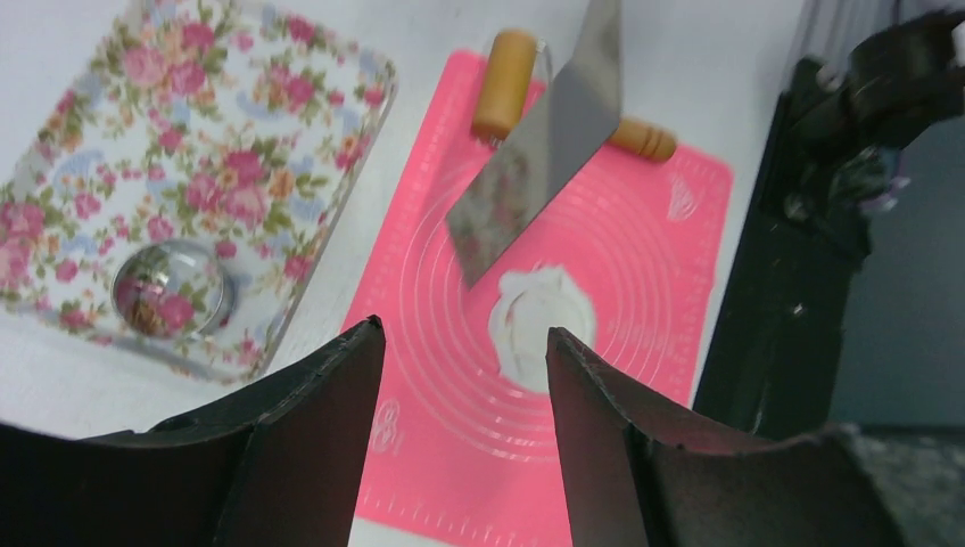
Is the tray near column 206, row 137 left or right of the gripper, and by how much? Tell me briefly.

21.4 cm left, approximately.

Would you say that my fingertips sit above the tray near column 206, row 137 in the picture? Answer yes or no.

No.

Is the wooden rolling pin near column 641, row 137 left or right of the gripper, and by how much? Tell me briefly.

14.8 cm right, approximately.

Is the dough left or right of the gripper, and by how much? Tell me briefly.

5.8 cm right, approximately.

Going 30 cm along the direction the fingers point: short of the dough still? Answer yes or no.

no

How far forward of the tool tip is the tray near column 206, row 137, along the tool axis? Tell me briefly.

I'd say 24.8 cm.

